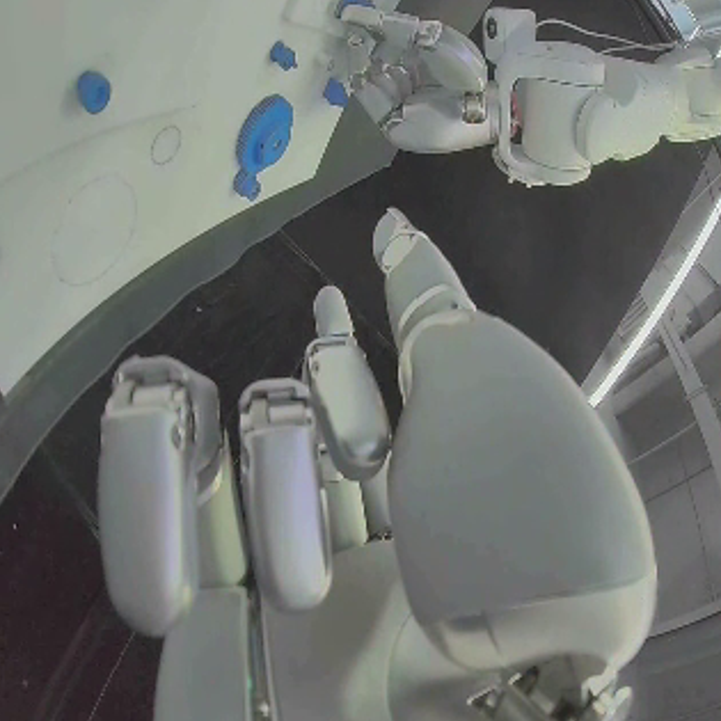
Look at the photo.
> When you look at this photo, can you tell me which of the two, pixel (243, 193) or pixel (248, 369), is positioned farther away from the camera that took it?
Pixel (248, 369).
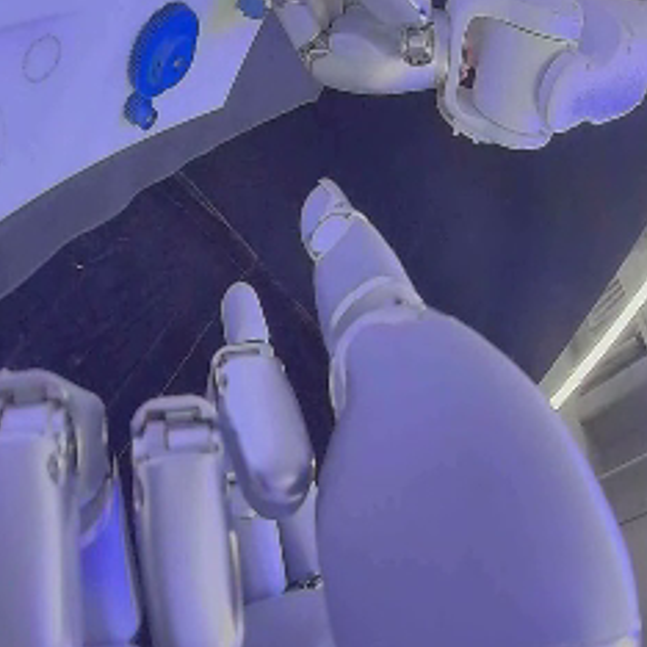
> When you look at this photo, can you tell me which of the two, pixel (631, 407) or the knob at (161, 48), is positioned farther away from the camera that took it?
Pixel (631, 407).
